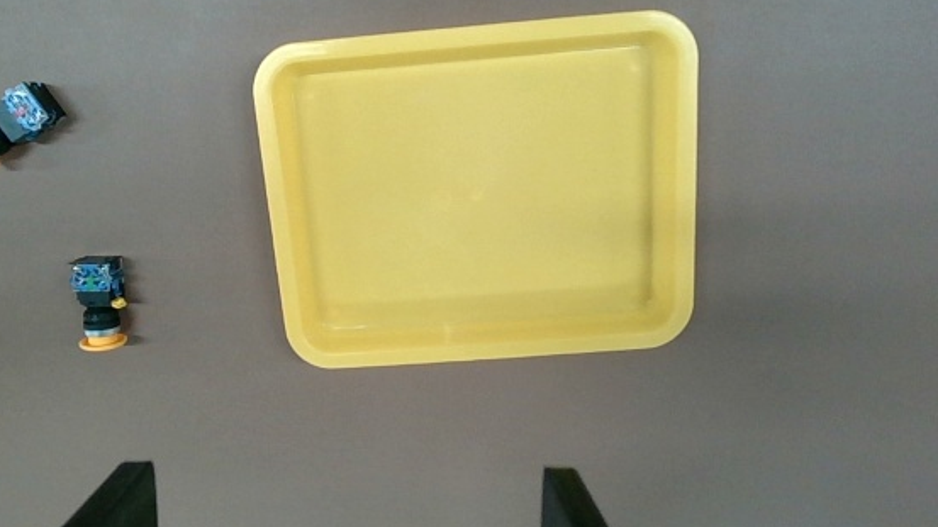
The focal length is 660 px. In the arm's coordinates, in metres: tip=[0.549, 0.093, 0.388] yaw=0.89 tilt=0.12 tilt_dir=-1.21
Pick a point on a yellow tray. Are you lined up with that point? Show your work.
Yellow tray: pixel (484, 187)
Where the gripper would land: (409, 212)
Gap right in the picture ≈ 0.060 m
Gap up in the picture ≈ 0.021 m
Picture right, in the arm's axes = (cos(yaw), sin(yaw)) = (cos(0.89), sin(0.89)) = (0.629, 0.777)
Picture up, in the arm's axes = (-sin(yaw), cos(yaw)) = (-0.777, 0.629)
Move = gap right × picture right + gap up × picture up = 0.060 × (0.629, 0.777) + 0.021 × (-0.777, 0.629) = (0.021, 0.060) m
Goal = tip + move = (0.549, 0.093) + (0.021, 0.060) = (0.570, 0.153) m
Length of the move = √(0.021² + 0.060²) = 0.064 m
Lined up (within 0.02 m)? 0.064 ≥ 0.02, so no
